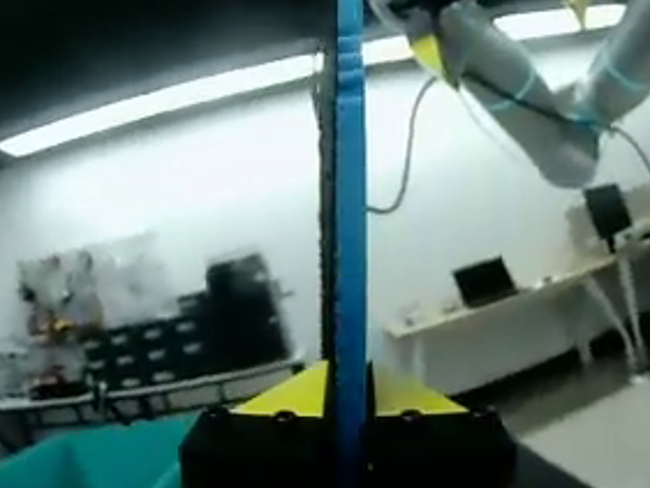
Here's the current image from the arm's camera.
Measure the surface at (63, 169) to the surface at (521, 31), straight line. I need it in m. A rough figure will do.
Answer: 3.6
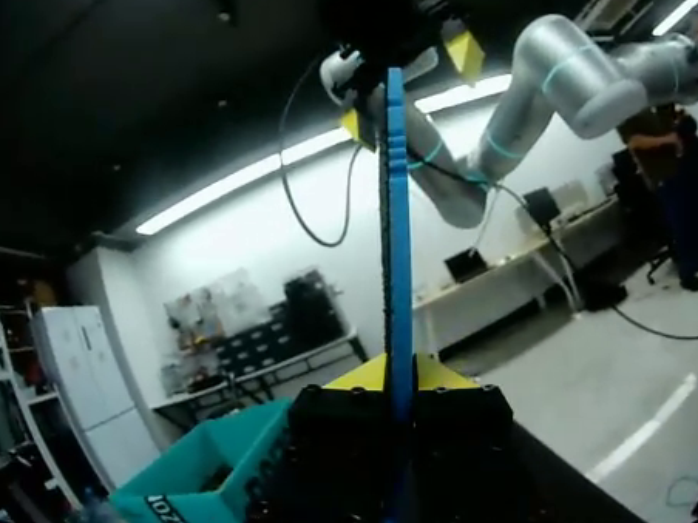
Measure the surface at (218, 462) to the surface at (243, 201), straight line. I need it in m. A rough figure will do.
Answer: 3.1
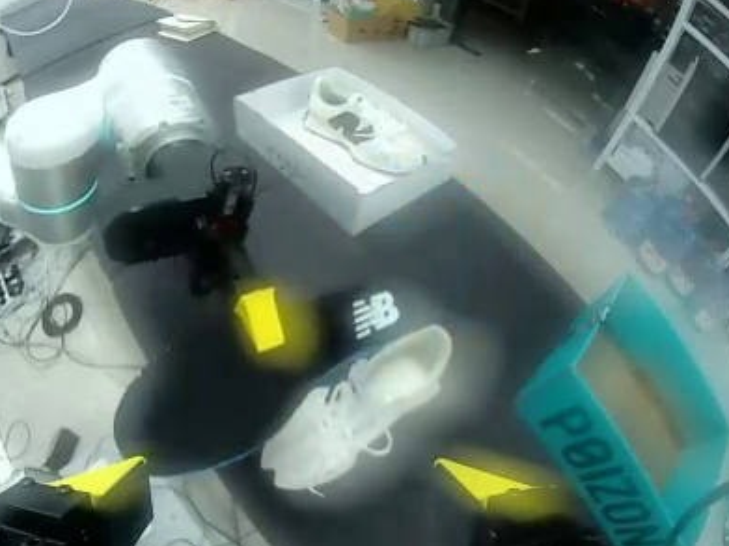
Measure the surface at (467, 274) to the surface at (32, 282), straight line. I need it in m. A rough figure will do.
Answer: 1.7
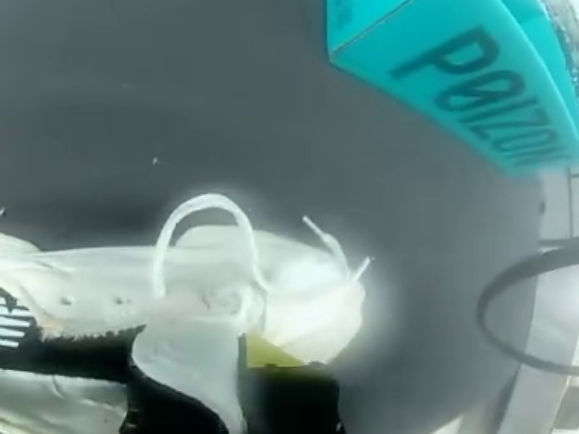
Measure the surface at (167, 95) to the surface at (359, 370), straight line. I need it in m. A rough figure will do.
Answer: 0.3
